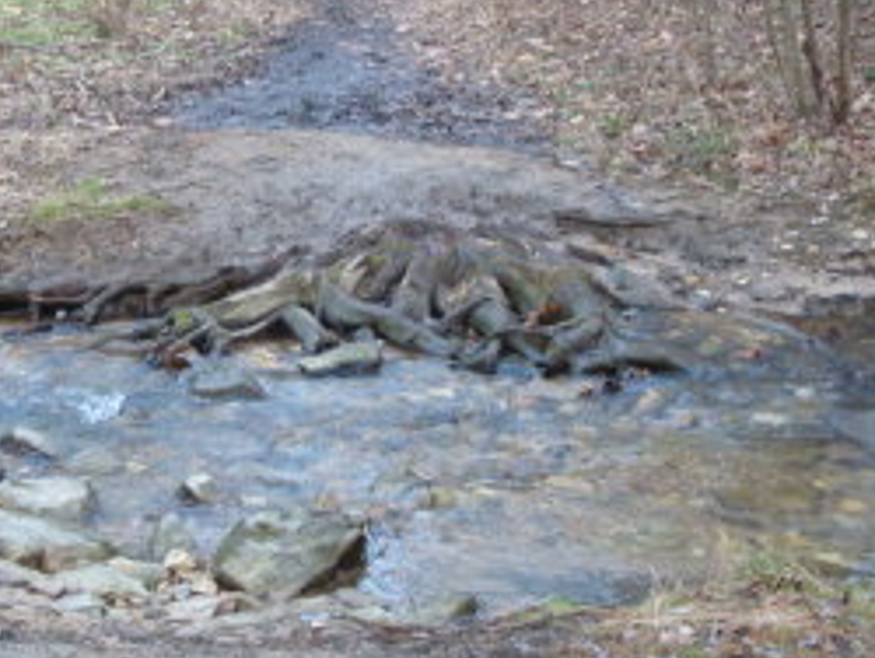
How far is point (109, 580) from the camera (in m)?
5.547
